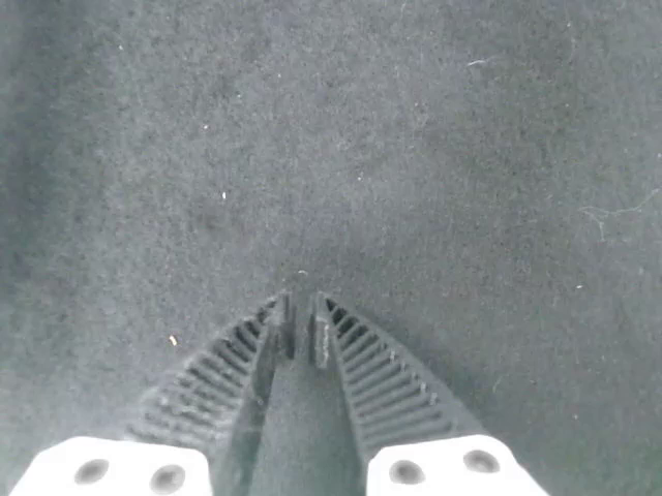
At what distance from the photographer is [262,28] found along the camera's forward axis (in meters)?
0.147

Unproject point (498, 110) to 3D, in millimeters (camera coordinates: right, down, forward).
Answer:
(55, -42, 150)

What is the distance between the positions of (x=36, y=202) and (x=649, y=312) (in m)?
0.188

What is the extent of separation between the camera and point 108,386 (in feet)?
0.427

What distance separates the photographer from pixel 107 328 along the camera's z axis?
5.16 inches

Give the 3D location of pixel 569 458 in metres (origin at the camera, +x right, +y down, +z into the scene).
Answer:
(0.072, 0.064, 0.139)

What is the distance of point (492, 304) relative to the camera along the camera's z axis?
0.461 ft

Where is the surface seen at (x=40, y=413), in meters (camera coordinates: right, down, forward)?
(-0.077, 0.046, 0.127)

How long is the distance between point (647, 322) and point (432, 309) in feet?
0.232

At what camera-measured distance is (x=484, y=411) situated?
13.7cm

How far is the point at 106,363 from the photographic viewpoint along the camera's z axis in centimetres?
13.1

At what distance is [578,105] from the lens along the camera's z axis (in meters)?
0.151

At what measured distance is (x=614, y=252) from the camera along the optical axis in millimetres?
149

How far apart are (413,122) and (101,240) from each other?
0.099 meters

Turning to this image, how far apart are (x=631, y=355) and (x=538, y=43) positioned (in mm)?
104

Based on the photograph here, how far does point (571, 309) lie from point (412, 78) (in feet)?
0.289

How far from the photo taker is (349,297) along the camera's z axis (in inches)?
5.41

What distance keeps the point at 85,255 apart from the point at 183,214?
2.9 centimetres
